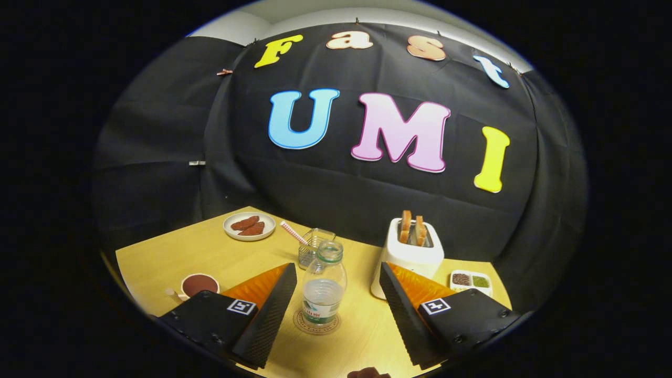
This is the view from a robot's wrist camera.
Taking point [349, 174] as the reference, point [237, 102] is farther away by 11.4 cm.
The distance from the camera to point [356, 273] is 40.8 cm.
The z-distance from the camera to point [359, 237] is 65.6 cm.
The segment joining point [239, 167] and point [356, 273] has a length of 84.7 cm.
From where the picture was taken, point [458, 239] is about 53.6 cm away.
Point [237, 102] and point [304, 155] are 65.1 cm apart.
From where the picture was taken, point [239, 167] is about 82.7 cm away.
Point [304, 155] is at a depth of 65.5 cm.
